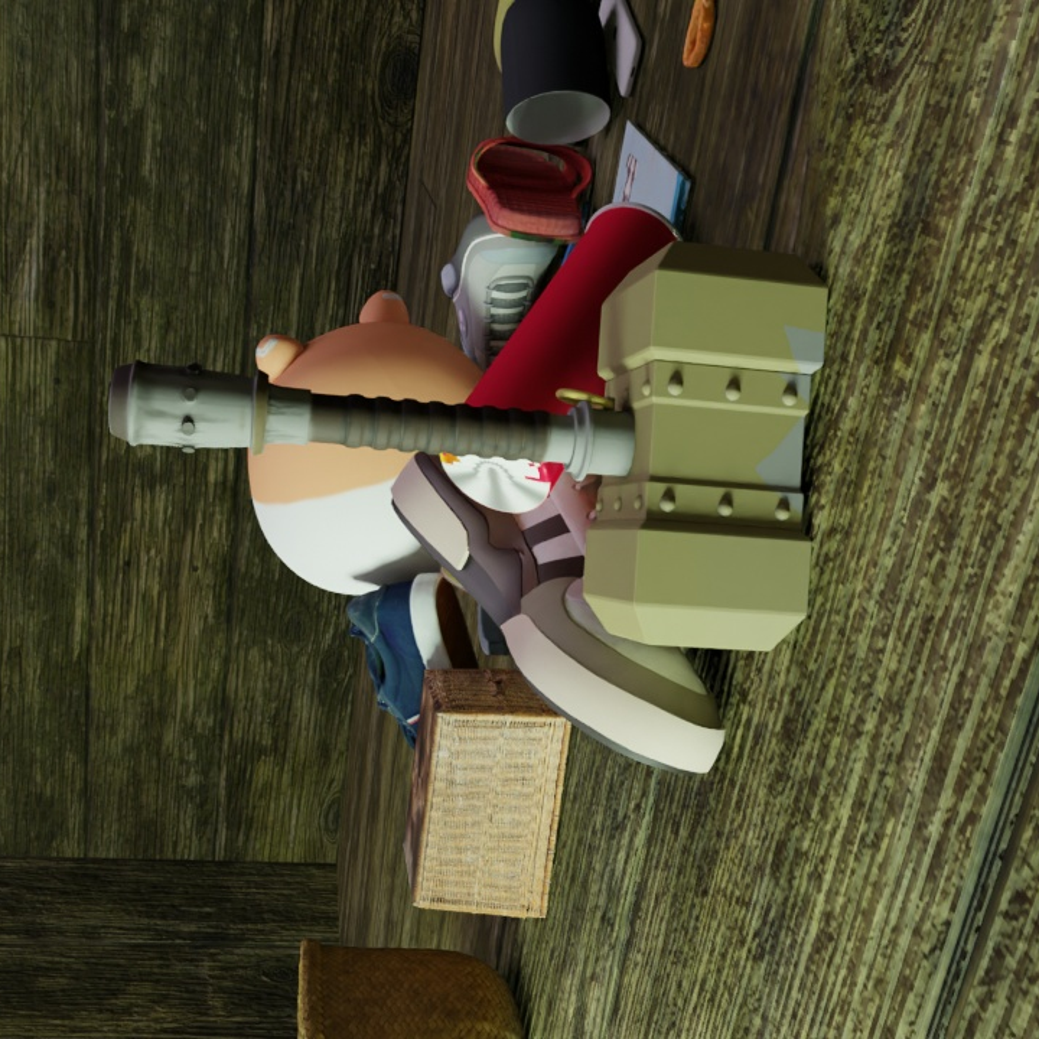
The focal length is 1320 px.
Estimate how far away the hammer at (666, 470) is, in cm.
64.0
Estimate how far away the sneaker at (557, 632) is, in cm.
77.8
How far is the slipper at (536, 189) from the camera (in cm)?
112.6
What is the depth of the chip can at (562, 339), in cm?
78.6
